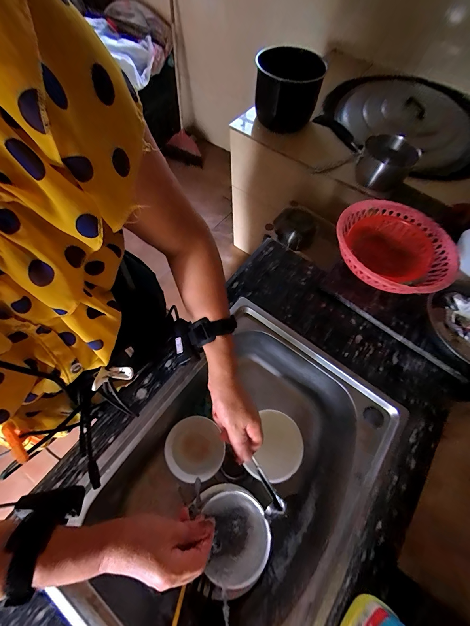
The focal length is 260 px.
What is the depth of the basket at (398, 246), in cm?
60.8
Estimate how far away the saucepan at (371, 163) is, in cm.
85.6
